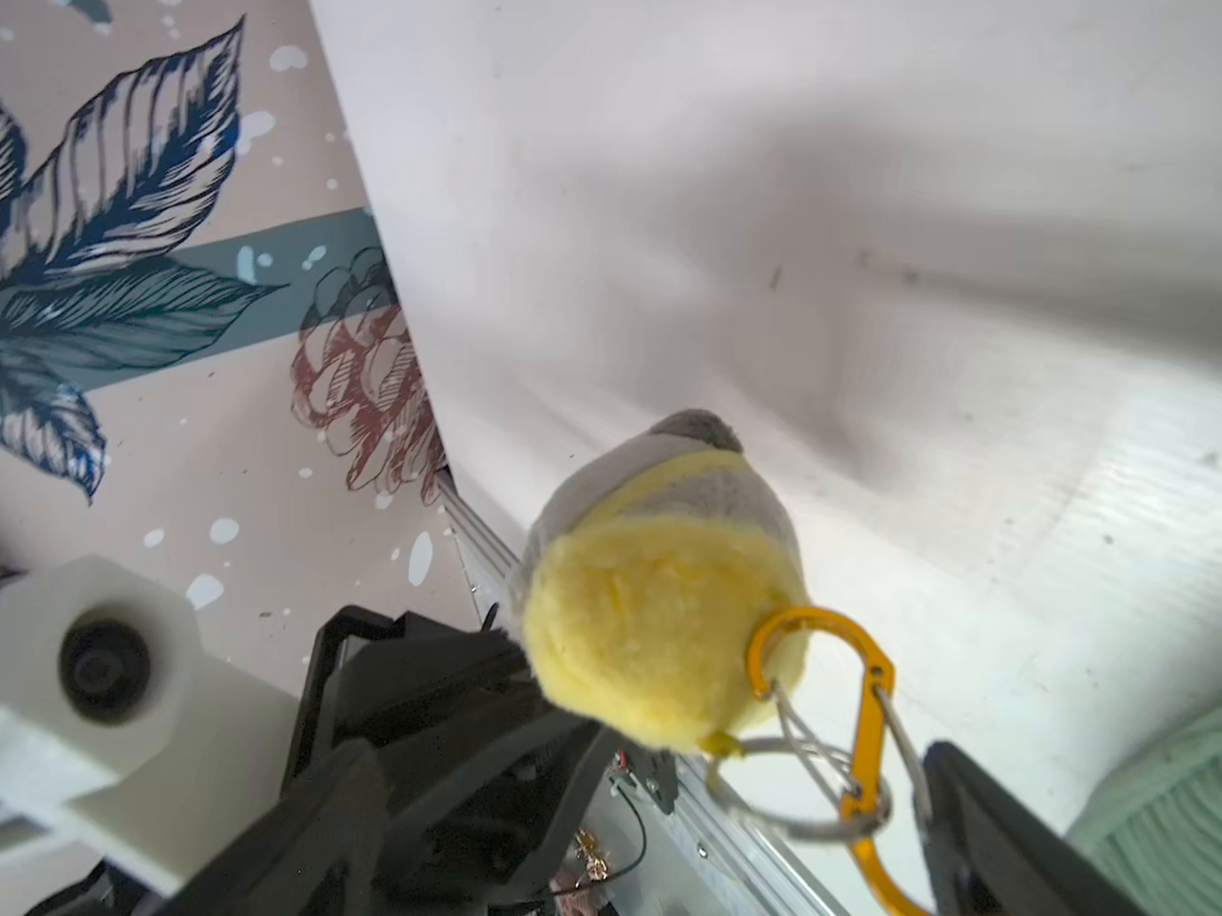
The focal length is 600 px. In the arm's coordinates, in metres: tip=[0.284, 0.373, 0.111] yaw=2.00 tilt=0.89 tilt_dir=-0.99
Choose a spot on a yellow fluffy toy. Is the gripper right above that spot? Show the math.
Yellow fluffy toy: at (689, 598)
Where the gripper would land: (975, 497)
Error right in the image ≈ -0.008 m
Error up in the image ≈ 0.021 m, ignoring height (the point only appears below the landing spot because of the viewpoint)
Image right, in the arm's axes = (cos(yaw), sin(yaw)) = (cos(2.00), sin(2.00)) = (-0.416, 0.909)
Image up, in the arm's axes = (-sin(yaw), cos(yaw)) = (-0.909, -0.416)
Move = error right · image right + error up · image up = -0.008 · (-0.416, 0.909) + 0.021 · (-0.909, -0.416) = (-0.016, -0.016) m
Target = tip + move = (0.284, 0.373) + (-0.016, -0.016) = (0.268, 0.357) m
Length of the move = √((-0.016)² + (-0.016)²) = 0.023 m
Lined up (within 0.02 m)? 0.023 ≥ 0.02, so no
